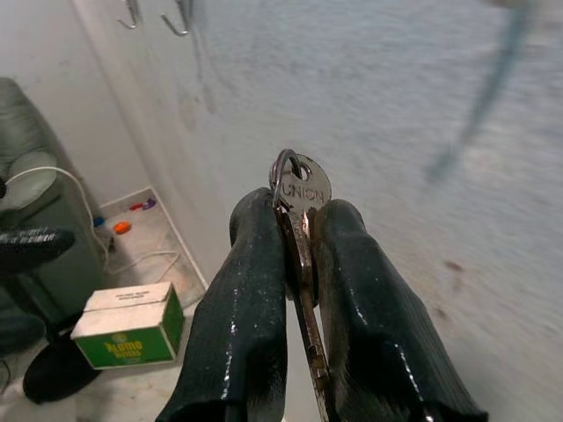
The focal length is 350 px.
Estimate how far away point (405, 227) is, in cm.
14.5
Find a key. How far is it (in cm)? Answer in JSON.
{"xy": [301, 188], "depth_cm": 10.8}
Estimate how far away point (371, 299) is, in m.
0.061
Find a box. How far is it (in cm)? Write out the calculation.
Pixel: (130, 328)
Endpoints: (122, 287), (132, 365)
Span in the image = √((132 - 122)² + (365 - 287)²) = 79 px
Real span ≈ 22.9 cm
Depth = focal length · real span / span in the image = 350 · 22.9 / 79 = 101.5 cm
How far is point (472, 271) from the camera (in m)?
0.123
